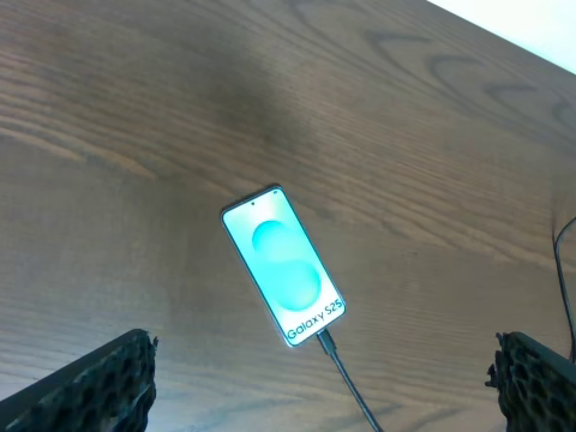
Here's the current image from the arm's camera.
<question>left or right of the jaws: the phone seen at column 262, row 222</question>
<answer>left</answer>
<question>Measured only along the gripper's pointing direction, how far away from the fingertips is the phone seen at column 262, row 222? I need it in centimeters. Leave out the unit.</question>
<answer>27.0</answer>
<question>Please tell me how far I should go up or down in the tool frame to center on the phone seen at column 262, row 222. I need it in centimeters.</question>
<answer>down: 10.2</answer>
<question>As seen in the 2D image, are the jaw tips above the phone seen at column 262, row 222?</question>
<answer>no</answer>
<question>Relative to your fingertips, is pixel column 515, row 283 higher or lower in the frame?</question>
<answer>higher</answer>
